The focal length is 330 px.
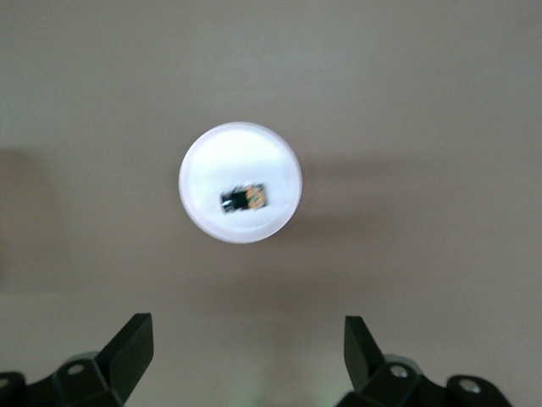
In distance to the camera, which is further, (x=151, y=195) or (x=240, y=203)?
(x=151, y=195)

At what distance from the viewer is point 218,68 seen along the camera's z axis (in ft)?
1.56

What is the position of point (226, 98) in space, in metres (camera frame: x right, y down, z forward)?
(-0.069, -0.157, 0.485)

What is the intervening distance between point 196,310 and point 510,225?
0.54 meters

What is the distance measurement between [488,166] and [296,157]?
0.29 metres

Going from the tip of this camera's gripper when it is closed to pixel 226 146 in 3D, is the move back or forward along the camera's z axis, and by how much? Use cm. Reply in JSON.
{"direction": "forward", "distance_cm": 33.2}

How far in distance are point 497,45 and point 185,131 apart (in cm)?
45.9

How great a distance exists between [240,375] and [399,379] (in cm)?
58.8

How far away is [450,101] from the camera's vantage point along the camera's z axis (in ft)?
1.54

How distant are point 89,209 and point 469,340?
690 mm

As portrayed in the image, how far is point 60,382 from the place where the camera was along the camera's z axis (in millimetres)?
100

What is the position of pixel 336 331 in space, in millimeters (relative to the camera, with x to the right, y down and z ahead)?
(112, 223, 578)

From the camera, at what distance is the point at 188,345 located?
0.60 meters

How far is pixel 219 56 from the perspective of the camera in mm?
470

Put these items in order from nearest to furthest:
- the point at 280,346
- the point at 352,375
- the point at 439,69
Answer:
the point at 352,375 < the point at 439,69 < the point at 280,346

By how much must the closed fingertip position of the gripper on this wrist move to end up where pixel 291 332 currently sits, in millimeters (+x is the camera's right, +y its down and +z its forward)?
(44, 169, 420)

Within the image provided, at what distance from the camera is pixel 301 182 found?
1.679ft

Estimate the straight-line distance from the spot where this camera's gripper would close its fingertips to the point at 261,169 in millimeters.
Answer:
359

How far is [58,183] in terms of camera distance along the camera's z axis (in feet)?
1.75

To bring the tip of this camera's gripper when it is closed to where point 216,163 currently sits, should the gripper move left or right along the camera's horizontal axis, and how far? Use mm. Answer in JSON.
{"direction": "left", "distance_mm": 76}

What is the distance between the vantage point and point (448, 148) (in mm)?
487

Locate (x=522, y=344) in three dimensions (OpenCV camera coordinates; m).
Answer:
(0.432, 0.243, 0.564)

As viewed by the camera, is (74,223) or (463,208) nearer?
(463,208)

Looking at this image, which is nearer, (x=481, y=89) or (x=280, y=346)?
(x=481, y=89)

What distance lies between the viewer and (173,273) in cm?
56.5

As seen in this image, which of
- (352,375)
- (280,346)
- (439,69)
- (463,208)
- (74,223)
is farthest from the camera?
(280,346)

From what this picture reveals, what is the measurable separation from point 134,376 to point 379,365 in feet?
0.31
